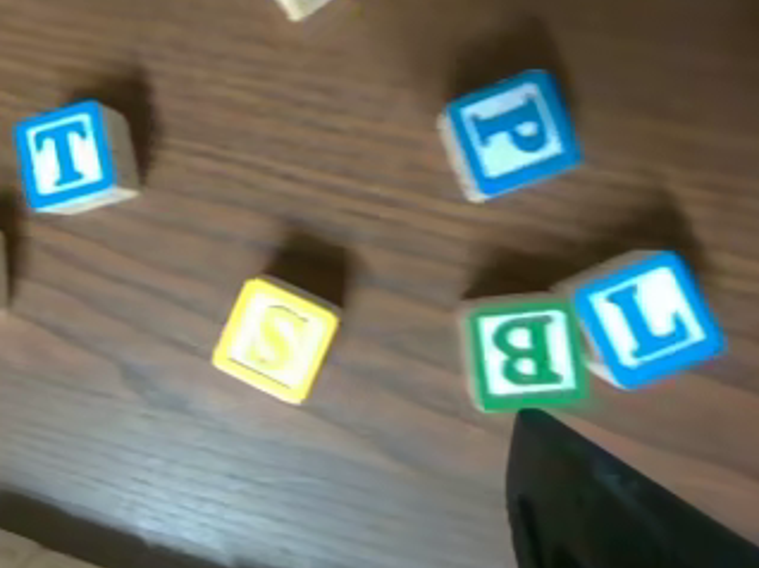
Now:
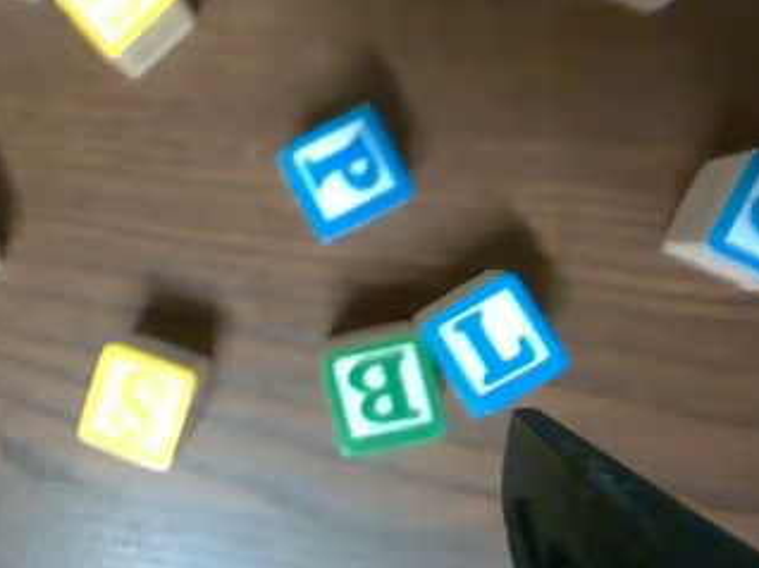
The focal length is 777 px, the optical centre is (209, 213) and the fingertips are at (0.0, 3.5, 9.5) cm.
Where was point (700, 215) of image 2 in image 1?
out of view
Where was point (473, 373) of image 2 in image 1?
[623, 345]
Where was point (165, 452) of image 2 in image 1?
[300, 388]
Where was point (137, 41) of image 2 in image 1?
out of view
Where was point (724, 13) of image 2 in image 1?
out of view
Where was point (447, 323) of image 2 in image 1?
[599, 294]
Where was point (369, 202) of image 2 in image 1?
[533, 165]
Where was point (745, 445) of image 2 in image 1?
out of view
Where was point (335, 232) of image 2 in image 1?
[493, 191]
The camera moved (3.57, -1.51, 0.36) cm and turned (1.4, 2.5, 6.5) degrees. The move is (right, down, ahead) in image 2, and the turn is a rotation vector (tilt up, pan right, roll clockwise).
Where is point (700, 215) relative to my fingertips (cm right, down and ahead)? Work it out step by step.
Match in image 1: out of view, so can't triangulate
Estimated depth ≈ 21.7 cm
Right of the camera ≈ 13.9 cm
Down from the camera ≈ 0.1 cm
Offset = (right, down, depth) − fingertips = (13.9, 0.1, 21.7) − (0.0, 3.5, 9.5) = (13.9, -3.4, 12.2) cm
Between the fingers? no
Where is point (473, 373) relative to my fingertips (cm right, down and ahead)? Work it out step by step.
Match in image 1: (623, 345)
Lens distortion: small
Without the rotation = (623, 345) rotated by (-1.4, -2.5, -6.5) degrees = (595, 316)
Parallax in x = 595 − 473 = 122 px
Pixels from centre = 595 − 209 = 386 px
Depth = (focal length × move right − pixels from centre × move ahead) ÷ parallax = (777 × 3.57 − 386 × 0.36) ÷ 122 = (2773.89 − 138.96) ÷ 122 = 2634.93 ÷ 122 = 21.6 cm
Right of the camera = (x − centre x) × depth ÷ focal length = (473 − 209) × 21.6 ÷ 777 = 7.3 cm
Down from the camera = (y − centre y) × depth ÷ focal length = (373 − 213) × 21.6 ÷ 777 = 4.4 cm
Offset = (right, down, depth) − fingertips = (7.3, 4.4, 21.6) − (0.0, 3.5, 9.5) = (7.3, 0.9, 12.1) cm
Between the fingers? no
